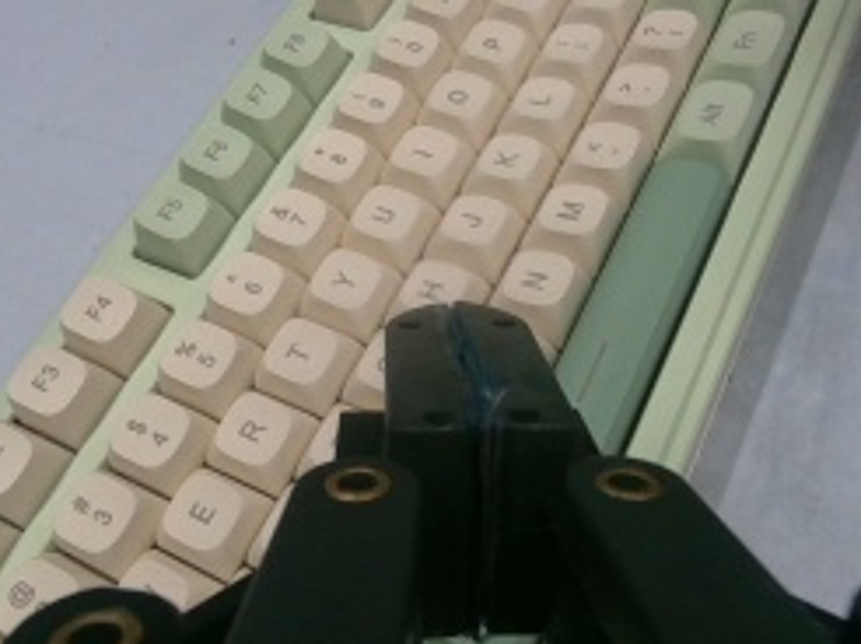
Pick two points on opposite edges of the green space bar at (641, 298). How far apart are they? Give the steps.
True size ≈ 1.7 cm
Endpoints: (598, 279), (678, 314)
Size in the image = √((678 - 598)² + (314 - 279)²) = 87 px
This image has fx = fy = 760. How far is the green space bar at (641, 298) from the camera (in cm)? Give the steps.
Distance from the camera = focal length · true size / size in the image = 760 · 1.7 / 87 = 14.9 cm
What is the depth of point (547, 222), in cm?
16.0
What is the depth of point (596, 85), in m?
0.18
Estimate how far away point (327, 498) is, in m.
0.08
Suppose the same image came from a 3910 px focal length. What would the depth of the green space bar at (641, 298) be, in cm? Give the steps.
Distance from the camera = focal length · true size / size in the image = 3910 · 1.7 / 87 = 76.4 cm
